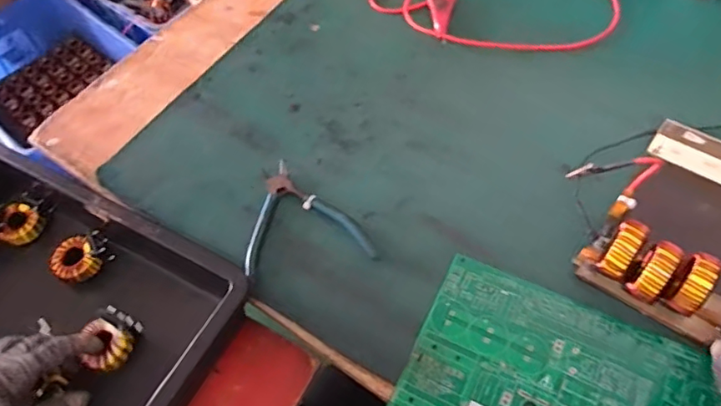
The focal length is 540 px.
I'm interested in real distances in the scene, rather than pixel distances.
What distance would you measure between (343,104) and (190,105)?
183mm

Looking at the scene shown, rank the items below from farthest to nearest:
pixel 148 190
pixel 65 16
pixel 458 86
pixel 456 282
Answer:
pixel 65 16 > pixel 458 86 > pixel 148 190 > pixel 456 282

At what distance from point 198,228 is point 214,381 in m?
0.150

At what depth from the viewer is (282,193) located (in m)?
0.554

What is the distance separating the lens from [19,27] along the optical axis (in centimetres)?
159.9

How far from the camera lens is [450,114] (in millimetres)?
608

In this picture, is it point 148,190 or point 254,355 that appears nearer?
point 254,355

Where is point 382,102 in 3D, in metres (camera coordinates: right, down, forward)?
(0.026, -0.116, 0.620)

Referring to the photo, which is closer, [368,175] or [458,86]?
[368,175]

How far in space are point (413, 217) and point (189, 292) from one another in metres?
0.234

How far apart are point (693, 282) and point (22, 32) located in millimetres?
1844

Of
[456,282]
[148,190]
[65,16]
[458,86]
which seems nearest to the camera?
[456,282]

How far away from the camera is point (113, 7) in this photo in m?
1.516

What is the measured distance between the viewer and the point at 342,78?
2.099 ft

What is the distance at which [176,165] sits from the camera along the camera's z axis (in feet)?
1.904

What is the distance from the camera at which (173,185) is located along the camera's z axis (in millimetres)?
565

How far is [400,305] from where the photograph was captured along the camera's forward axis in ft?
1.604

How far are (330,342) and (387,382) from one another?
0.061 metres

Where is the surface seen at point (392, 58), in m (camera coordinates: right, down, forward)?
(0.039, -0.176, 0.653)

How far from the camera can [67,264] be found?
0.545 meters

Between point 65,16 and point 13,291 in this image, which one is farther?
point 65,16

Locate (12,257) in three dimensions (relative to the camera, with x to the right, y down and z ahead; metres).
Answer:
(-0.377, 0.059, 0.580)

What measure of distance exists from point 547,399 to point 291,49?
1.601 ft
